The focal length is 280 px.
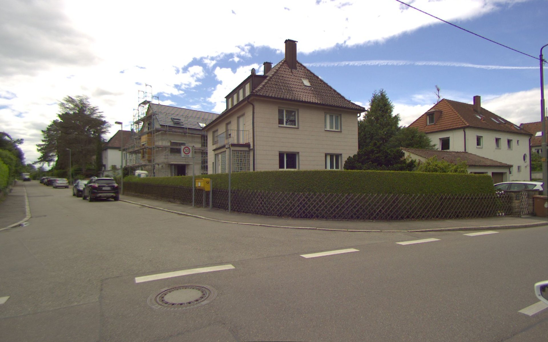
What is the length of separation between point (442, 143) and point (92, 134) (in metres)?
66.0

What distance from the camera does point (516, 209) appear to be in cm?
1254

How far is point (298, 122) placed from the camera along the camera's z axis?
19.1 metres

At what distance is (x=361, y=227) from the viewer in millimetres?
8907

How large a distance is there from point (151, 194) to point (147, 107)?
23029 mm

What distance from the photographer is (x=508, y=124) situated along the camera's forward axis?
33543mm

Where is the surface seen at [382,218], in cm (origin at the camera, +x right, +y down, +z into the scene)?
(392, 161, 1034)

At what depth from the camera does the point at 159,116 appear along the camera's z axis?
34338mm

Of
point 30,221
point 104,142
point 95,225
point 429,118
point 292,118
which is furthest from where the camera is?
point 104,142

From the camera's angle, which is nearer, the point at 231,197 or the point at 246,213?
the point at 246,213

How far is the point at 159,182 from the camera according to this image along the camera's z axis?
65.5ft

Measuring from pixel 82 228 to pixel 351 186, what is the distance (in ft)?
30.5

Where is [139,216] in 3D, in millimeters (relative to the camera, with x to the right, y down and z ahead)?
(-5668, 1727, 11677)

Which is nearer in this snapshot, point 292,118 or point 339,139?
point 292,118

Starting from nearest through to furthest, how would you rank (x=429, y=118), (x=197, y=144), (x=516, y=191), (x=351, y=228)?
1. (x=351, y=228)
2. (x=516, y=191)
3. (x=429, y=118)
4. (x=197, y=144)

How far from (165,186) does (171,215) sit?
22.7 feet

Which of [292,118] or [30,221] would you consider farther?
[292,118]

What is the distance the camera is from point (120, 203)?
58.2ft

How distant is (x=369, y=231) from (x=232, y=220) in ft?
15.9

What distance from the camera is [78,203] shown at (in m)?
17.7

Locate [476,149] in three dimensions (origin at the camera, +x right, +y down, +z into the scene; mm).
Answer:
(20949, -2410, 29400)

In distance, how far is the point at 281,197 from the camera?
36.9 ft

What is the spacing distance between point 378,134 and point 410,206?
19.4m
